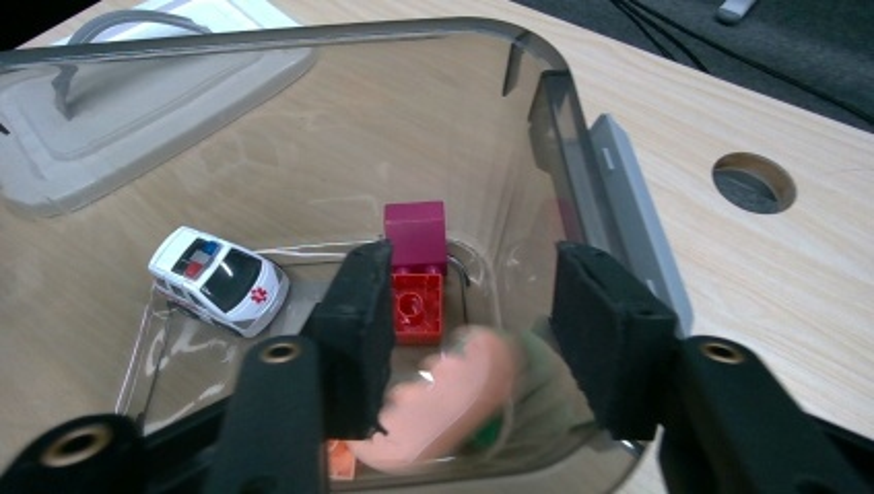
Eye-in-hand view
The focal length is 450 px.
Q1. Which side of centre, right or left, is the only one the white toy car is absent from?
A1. right

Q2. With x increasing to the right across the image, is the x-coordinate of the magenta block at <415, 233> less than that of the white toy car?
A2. no

